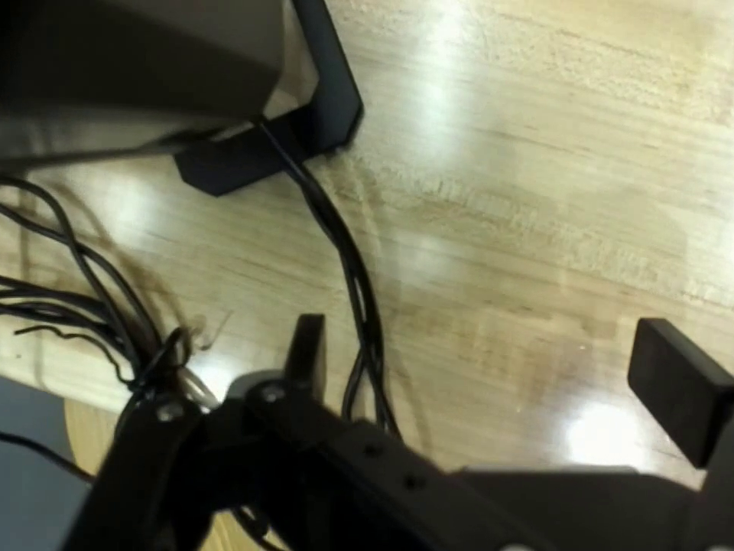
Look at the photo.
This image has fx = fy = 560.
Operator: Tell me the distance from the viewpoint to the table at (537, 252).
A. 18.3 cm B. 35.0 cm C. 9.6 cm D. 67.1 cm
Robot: A.
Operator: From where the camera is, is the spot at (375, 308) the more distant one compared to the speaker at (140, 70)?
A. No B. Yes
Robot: B.
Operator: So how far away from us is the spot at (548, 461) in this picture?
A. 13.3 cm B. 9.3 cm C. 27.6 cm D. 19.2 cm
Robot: D.
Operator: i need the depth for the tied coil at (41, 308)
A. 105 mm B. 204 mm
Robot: B.
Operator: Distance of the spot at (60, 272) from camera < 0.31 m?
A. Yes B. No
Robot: A.
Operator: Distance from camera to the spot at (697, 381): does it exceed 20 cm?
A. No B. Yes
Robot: A.
